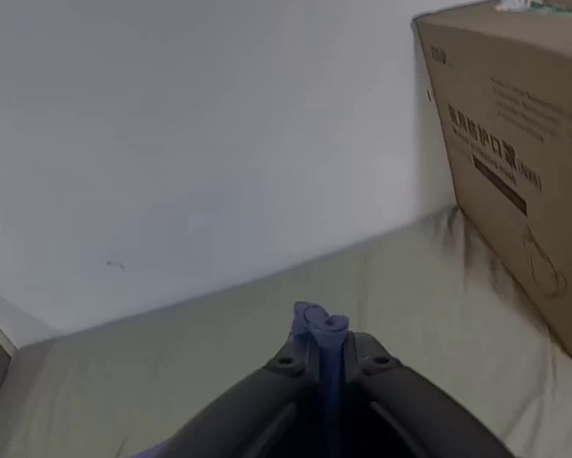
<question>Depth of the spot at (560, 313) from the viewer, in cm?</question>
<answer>58.6 centimetres</answer>
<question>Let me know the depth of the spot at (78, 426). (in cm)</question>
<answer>84.7 centimetres</answer>
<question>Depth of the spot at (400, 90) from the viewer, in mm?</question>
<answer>890 millimetres</answer>
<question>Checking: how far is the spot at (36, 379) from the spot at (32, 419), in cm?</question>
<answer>16.9 centimetres</answer>
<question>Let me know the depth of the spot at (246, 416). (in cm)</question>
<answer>7.8 centimetres</answer>
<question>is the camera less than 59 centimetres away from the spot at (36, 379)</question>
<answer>No</answer>
